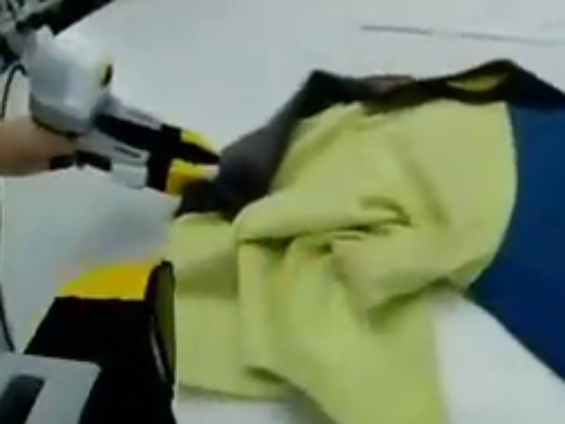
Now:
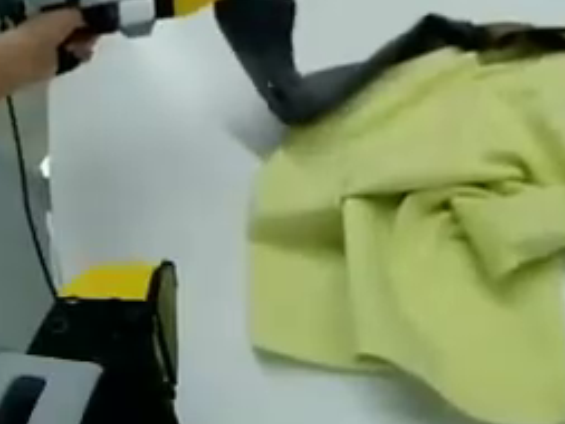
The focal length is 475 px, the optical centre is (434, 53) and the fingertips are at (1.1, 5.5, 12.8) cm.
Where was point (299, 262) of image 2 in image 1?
[202, 301]
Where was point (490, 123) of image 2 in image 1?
[368, 171]
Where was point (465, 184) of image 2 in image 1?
[343, 228]
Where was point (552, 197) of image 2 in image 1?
[420, 237]
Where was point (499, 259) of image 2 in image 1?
[366, 296]
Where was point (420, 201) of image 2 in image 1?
[305, 245]
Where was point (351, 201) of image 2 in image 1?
[244, 246]
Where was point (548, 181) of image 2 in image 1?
[418, 222]
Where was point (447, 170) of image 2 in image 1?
[327, 216]
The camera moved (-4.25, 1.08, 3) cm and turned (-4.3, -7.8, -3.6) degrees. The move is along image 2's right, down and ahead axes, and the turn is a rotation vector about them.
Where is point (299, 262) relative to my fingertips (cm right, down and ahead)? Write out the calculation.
In image 1: (202, 301)
Lens distortion: too large to triangulate
Depth by eye ≈ 26.9 cm
Right of the camera ≈ -8.5 cm
Down from the camera ≈ 13.1 cm
Offset = (right, down, depth) − fingertips = (-8.5, 13.1, 26.9) − (1.1, 5.5, 12.8) = (-9.6, 7.6, 14.1) cm
Would closing now pinch that exact spot? no
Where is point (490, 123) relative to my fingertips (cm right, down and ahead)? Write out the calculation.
In image 1: (368, 171)
Lens distortion: small
Corrected for the turn = (368, 171) rotated by (4.3, 7.8, 3.6) degrees = (428, 130)
Disparity in x = 428 − 490 = -62 px
Pixels from centre = 428 − 434 = -6 px
Depth = (focal length × move right − pixels from centre × move ahead) ÷ disparity = (475 × (-4.25) − (-6) × 3) ÷ (-62) = (-2018.75 − (-18)) ÷ (-62) = -2000.75 ÷ (-62) = 32.3 cm
Right of the camera = (x − centre x) × depth ÷ focal length = (490 − 434) × 32.3 ÷ 475 = 3.8 cm
Down from the camera = (y − centre y) × depth ÷ focal length = (123 − 53) × 32.3 ÷ 475 = 4.8 cm
Offset = (right, down, depth) − fingertips = (3.8, 4.8, 32.3) − (1.1, 5.5, 12.8) = (2.7, -0.7, 19.5) cm
Would closing now pinch that exact spot? no
